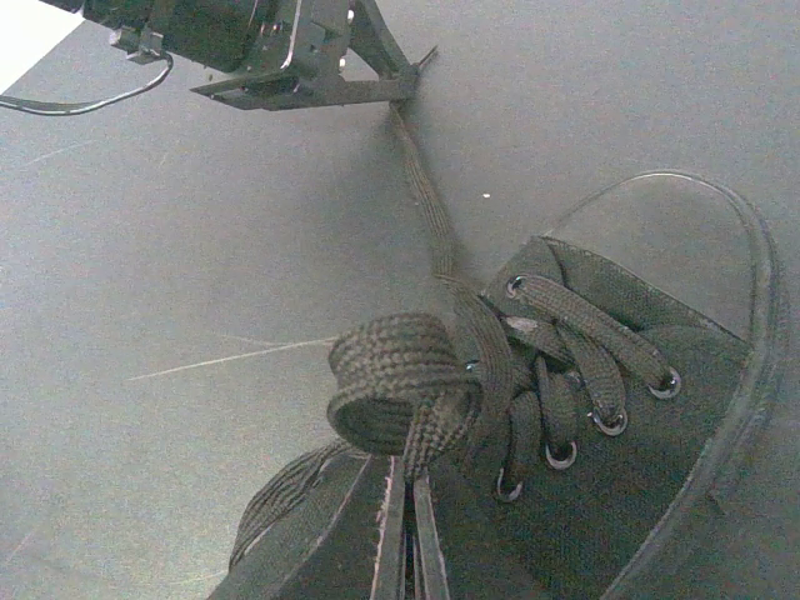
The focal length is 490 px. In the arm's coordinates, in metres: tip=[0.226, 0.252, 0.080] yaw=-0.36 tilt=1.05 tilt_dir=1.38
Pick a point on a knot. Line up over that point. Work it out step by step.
Knot: at (406, 400)
Spot straight below the gripper: (409, 471)
Error right in the picture ≈ 0.003 m
Error up in the picture ≈ 0.010 m
Picture right, in the arm's axes = (cos(yaw), sin(yaw)) = (cos(-0.36), sin(-0.36)) = (0.936, -0.352)
Picture up, in the arm's axes = (-sin(yaw), cos(yaw)) = (0.352, 0.936)
Move = error right * picture right + error up * picture up = 0.003 * (0.936, -0.352) + 0.010 * (0.352, 0.936) = (0.006, 0.008) m
Target = tip + move = (0.226, 0.252) + (0.006, 0.008) = (0.232, 0.260) m
Length of the move = sqrt(0.006^2 + 0.008^2) = 0.010 m
Lined up already (within 0.02 m)? 0.010 < 0.02, so yes
